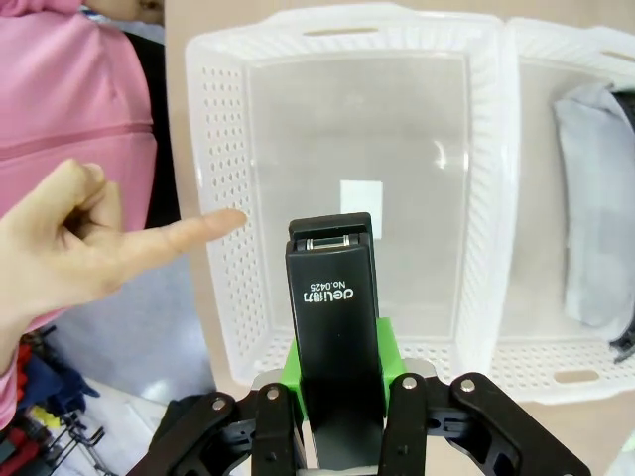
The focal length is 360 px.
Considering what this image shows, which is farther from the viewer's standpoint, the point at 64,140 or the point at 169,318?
the point at 169,318

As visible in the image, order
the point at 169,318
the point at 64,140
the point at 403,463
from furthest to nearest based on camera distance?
the point at 169,318, the point at 64,140, the point at 403,463

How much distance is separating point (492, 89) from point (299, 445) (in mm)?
229

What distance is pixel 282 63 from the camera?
27.5 centimetres

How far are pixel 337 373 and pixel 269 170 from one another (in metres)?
0.229

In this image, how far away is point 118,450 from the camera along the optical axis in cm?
240.7

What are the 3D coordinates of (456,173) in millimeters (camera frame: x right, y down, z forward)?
(114, -58, 277)

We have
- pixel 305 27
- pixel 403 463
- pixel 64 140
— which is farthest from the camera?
pixel 64 140

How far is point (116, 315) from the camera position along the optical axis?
1.741 m

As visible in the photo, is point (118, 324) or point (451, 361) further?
point (118, 324)

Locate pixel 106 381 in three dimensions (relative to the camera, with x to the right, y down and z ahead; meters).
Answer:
(-1.447, 0.942, 2.038)

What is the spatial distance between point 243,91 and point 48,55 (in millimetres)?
216

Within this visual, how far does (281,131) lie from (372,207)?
0.102 m

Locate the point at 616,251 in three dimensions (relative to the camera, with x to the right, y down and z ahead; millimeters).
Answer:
(258, 7, 235)

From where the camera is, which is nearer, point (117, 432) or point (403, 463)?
point (403, 463)

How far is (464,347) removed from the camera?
0.940 feet

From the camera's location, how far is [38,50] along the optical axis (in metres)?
0.237

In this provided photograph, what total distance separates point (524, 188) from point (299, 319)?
0.246 metres

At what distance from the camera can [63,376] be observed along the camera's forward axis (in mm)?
2015

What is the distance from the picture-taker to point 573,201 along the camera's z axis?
256 mm

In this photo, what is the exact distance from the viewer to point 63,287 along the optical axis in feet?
0.533

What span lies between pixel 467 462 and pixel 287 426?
43.4cm

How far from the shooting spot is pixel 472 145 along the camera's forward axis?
0.858ft
